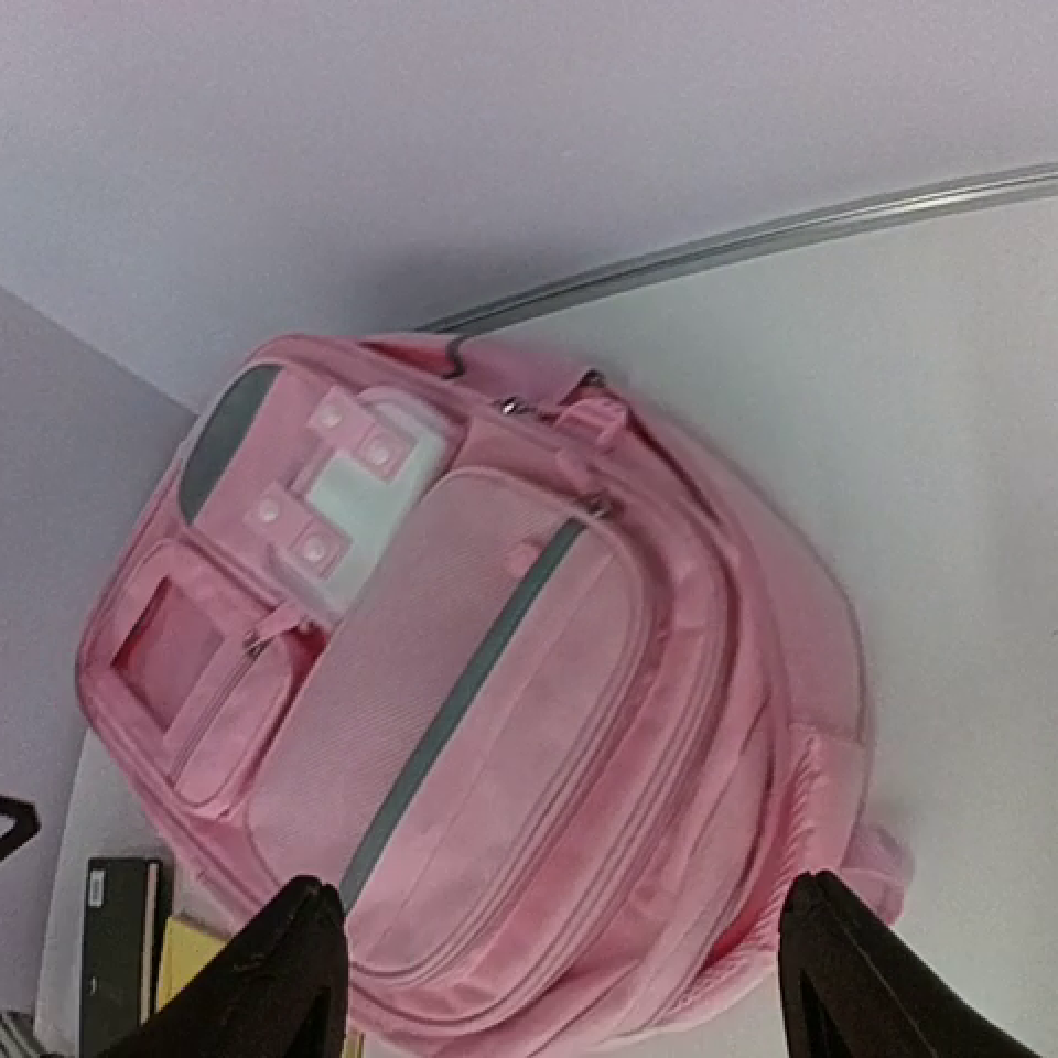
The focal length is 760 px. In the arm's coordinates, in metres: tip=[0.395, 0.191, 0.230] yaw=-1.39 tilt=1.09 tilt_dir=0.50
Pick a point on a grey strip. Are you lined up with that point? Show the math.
Grey strip: pixel (466, 688)
Going straight down, the gripper lands at: (874, 908)
Gap right in the picture ≈ -0.129 m
Gap up in the picture ≈ 0.093 m
Picture right, in the arm's axes = (cos(yaw), sin(yaw)) = (cos(-1.39), sin(-1.39)) = (0.180, -0.984)
Picture up, in the arm's axes = (-sin(yaw), cos(yaw)) = (0.984, 0.180)
Move = gap right × picture right + gap up × picture up = -0.129 × (0.180, -0.984) + 0.093 × (0.984, 0.180) = (0.068, 0.144) m
Target = tip + move = (0.395, 0.191) + (0.068, 0.144) = (0.463, 0.335) m
Distance to move = √(0.068² + 0.144²) = 0.159 m
Lined up (within 0.02 m)? 0.159 ≥ 0.02, so no
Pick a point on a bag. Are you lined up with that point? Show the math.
Bag: pixel (450, 644)
Going straight down, the gripper lands at: (874, 908)
Gap right in the picture ≈ -0.141 m
Gap up in the picture ≈ 0.114 m
Picture right, in the arm's axes = (cos(yaw), sin(yaw)) = (cos(-1.39), sin(-1.39)) = (0.180, -0.984)
Picture up, in the arm's axes = (-sin(yaw), cos(yaw)) = (0.984, 0.180)
Move = gap right × picture right + gap up × picture up = -0.141 × (0.180, -0.984) + 0.114 × (0.984, 0.180) = (0.087, 0.159) m
Target = tip + move = (0.395, 0.191) + (0.087, 0.159) = (0.482, 0.350) m
Distance to move = √(0.087² + 0.159²) = 0.181 m
Lined up (within 0.02 m)? 0.181 ≥ 0.02, so no
